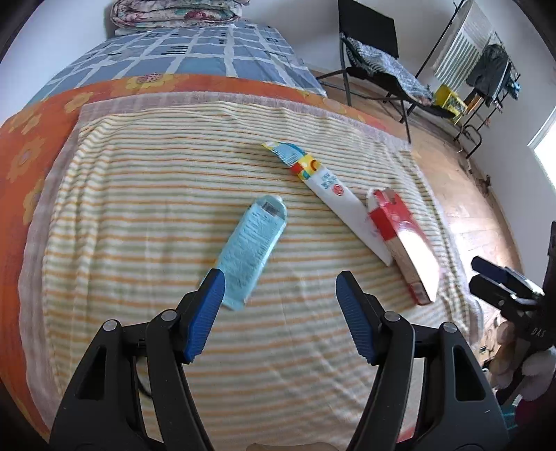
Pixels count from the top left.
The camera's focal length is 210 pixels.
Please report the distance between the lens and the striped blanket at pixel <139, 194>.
17.1 centimeters
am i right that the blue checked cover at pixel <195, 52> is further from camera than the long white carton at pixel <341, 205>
yes
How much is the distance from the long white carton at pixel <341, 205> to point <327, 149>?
10.6 centimeters
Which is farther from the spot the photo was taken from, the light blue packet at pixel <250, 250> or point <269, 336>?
the light blue packet at pixel <250, 250>
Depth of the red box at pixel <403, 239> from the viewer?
20.5 centimeters
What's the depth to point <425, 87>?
127.8 centimeters
